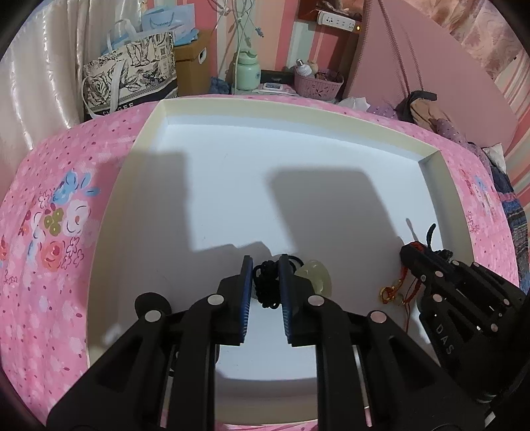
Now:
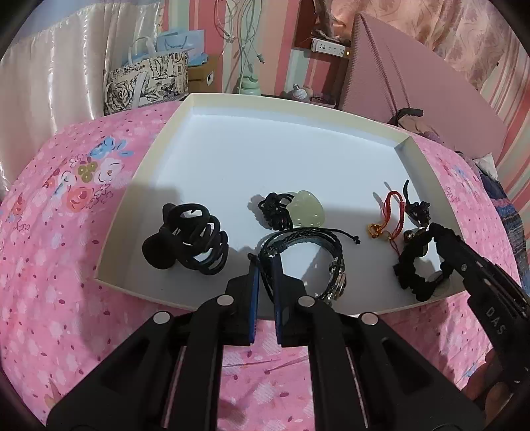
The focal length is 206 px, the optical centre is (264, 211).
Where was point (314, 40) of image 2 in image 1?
[320, 12]
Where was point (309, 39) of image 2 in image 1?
[315, 11]
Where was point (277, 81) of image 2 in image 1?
[278, 56]
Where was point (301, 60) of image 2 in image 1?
[306, 33]
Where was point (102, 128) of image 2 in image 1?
[70, 149]
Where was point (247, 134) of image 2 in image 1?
[237, 155]
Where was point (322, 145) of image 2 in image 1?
[335, 168]
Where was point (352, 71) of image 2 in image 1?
[363, 48]
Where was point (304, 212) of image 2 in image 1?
hidden
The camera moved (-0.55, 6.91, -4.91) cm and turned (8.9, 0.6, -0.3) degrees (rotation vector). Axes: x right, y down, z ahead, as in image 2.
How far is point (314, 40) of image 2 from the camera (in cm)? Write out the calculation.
Match in image 1: (320, 12)
Lens distortion: too large to triangulate
Depth ~ 60.0 cm
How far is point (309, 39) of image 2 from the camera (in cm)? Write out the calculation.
Match in image 1: (315, 11)
Lens distortion: too large to triangulate
Depth ~ 61.3 cm
